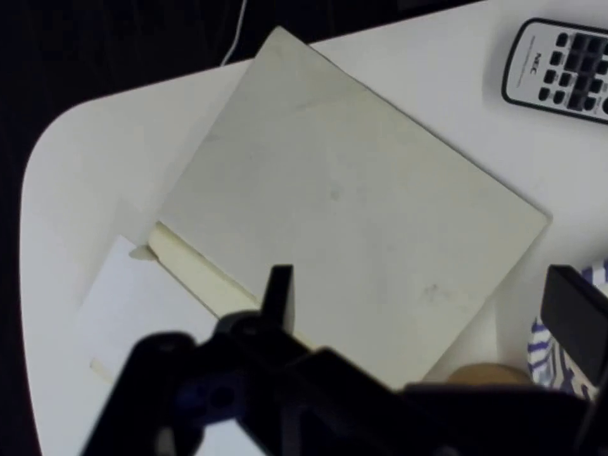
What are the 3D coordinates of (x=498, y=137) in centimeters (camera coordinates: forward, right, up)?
(31.0, 13.2, 6.2)

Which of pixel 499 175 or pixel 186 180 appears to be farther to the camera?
pixel 186 180

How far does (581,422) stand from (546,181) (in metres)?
0.265

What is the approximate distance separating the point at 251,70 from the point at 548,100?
0.701 ft

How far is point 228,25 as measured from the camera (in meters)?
1.263

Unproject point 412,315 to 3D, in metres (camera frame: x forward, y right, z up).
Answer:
(0.355, 0.084, -0.068)

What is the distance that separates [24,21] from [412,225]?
1.666 metres

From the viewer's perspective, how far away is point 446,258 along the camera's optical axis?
13.49 inches

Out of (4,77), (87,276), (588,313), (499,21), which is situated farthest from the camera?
(4,77)

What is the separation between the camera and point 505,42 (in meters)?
0.293

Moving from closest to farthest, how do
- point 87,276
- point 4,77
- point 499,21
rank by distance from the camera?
point 499,21
point 87,276
point 4,77

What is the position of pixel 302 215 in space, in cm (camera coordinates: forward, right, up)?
(37.3, -0.1, 1.0)

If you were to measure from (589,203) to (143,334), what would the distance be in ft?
1.234

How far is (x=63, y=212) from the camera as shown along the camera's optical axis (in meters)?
0.490

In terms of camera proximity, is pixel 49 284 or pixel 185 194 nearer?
pixel 185 194

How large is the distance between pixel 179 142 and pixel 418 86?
0.209m

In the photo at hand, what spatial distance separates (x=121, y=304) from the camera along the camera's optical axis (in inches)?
16.83

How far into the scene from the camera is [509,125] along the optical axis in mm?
305

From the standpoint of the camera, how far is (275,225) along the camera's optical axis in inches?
14.72

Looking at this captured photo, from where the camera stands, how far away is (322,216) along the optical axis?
0.372 m

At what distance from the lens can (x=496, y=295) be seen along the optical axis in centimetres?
33.8

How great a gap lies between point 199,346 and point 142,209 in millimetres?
358
